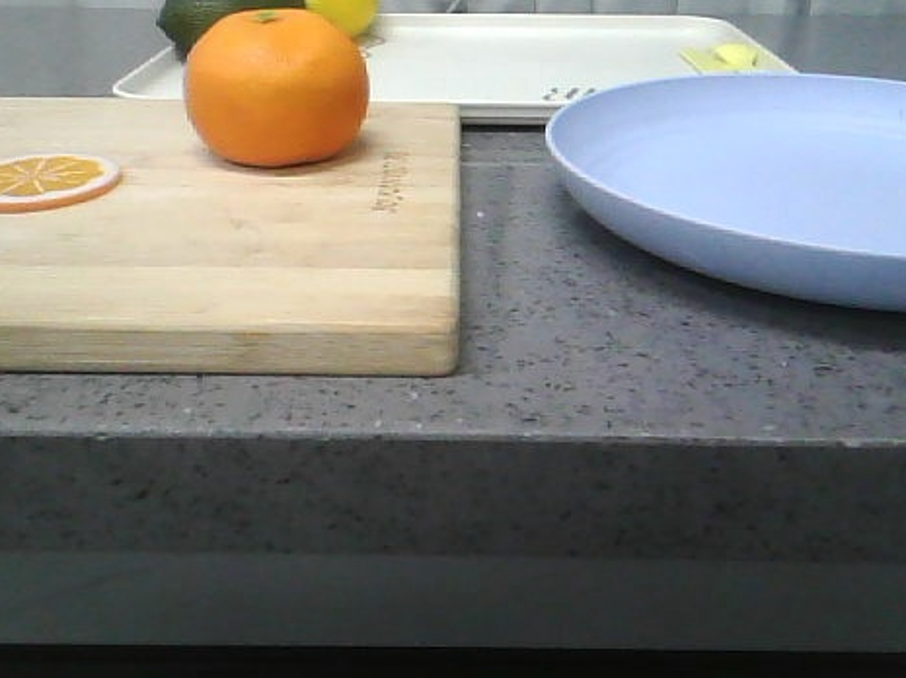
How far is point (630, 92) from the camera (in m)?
0.444
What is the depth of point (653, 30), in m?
0.714
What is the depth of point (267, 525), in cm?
25.5
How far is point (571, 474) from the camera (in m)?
0.248
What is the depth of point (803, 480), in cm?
24.8
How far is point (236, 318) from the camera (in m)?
0.262
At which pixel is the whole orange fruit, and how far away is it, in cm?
(265, 88), 35.6 cm
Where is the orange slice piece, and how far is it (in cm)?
(12, 184), 35.8 cm
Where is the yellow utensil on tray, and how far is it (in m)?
(725, 57), 0.604 m
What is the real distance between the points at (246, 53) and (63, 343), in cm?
14.1
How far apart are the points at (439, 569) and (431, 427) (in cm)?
6.3
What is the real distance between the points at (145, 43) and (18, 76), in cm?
12.0
